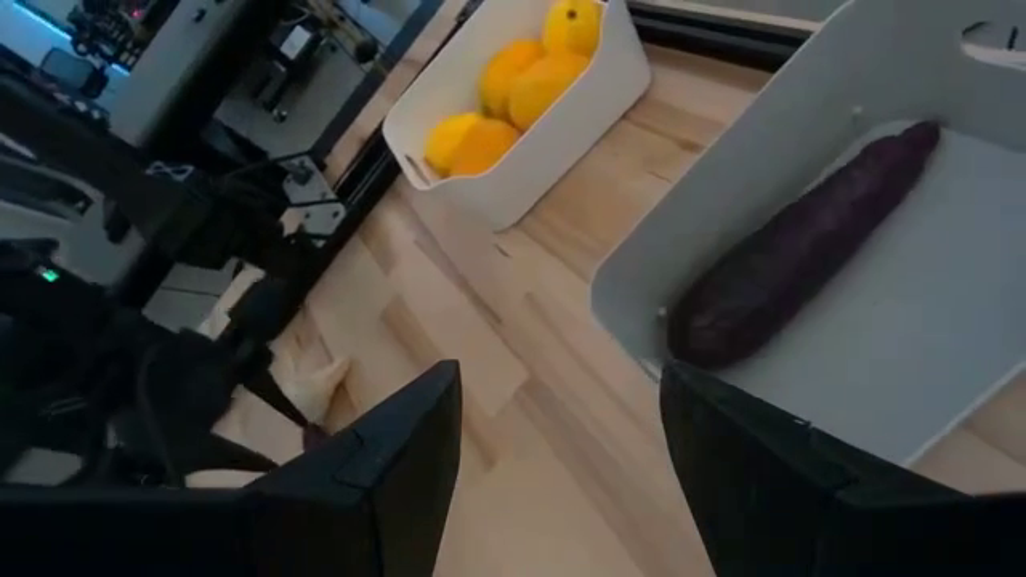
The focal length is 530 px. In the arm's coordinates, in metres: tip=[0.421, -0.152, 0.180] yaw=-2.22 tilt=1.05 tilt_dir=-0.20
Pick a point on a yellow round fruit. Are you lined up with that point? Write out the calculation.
Yellow round fruit: at (571, 34)
Spot straight below the gripper: (789, 500)
Offset right in the picture ≈ -0.055 m
Offset up in the picture ≈ 0.320 m
Picture right, in the arm's axes = (cos(yaw), sin(yaw)) = (cos(-2.22), sin(-2.22)) = (-0.605, -0.797)
Picture up, in the arm's axes = (-sin(yaw), cos(yaw)) = (0.797, -0.605)
Move = offset right * picture right + offset up * picture up = -0.055 * (-0.605, -0.797) + 0.320 * (0.797, -0.605) = (0.288, -0.150) m
Target = tip + move = (0.421, -0.152) + (0.288, -0.150) = (0.709, -0.302) m
Distance to move = sqrt(0.288^2 + (-0.150)^2) = 0.325 m
Lined up (within 0.02 m)? 0.325 >= 0.02, so no
